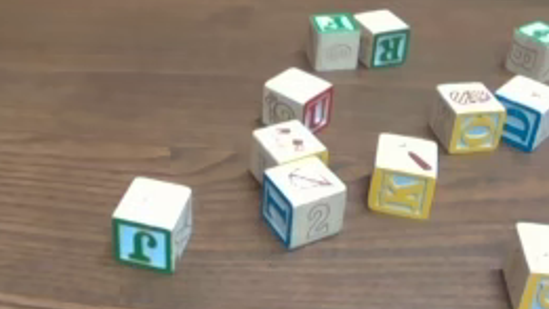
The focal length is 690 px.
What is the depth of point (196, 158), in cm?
39.7
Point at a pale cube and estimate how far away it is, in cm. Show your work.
Position in the image: (152, 215)
Edge pixels: (143, 268), (160, 181)
Apparent span = √((160 - 143)² + (268 - 181)²) = 89 px
True span ≈ 4.1 cm
Depth = focal length × true span / apparent span = 690 × 4.1 / 89 = 31.8 cm
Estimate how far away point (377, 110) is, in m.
0.44
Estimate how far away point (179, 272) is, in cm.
32.2
